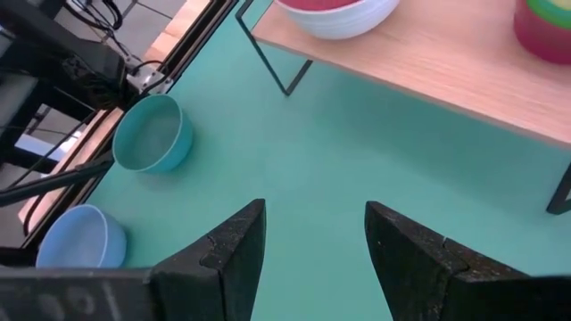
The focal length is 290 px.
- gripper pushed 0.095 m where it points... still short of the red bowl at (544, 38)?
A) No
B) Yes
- B) Yes
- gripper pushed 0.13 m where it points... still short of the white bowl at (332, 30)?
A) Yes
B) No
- A) Yes
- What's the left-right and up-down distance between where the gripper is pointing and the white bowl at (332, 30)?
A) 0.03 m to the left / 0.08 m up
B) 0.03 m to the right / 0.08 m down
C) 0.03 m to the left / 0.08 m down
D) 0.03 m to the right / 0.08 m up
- D) 0.03 m to the right / 0.08 m up
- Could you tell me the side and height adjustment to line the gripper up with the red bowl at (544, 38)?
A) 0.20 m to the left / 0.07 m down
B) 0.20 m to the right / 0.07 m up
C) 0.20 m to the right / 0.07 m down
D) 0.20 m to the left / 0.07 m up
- B) 0.20 m to the right / 0.07 m up
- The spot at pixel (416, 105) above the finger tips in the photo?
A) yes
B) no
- A) yes
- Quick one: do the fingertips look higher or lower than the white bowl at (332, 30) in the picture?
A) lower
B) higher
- A) lower
